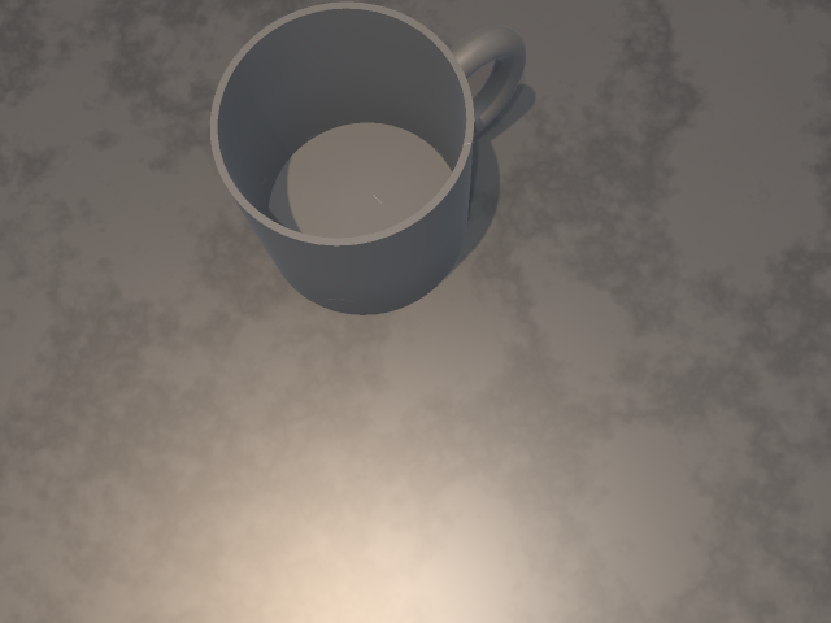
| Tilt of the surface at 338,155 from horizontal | 0 degrees |
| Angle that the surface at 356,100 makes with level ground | 89 degrees |
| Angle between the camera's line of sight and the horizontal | 75 degrees |
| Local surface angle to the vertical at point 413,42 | 0 degrees |
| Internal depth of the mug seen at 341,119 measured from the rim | 2.9 in |
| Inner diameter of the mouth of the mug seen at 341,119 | 2.7 in |
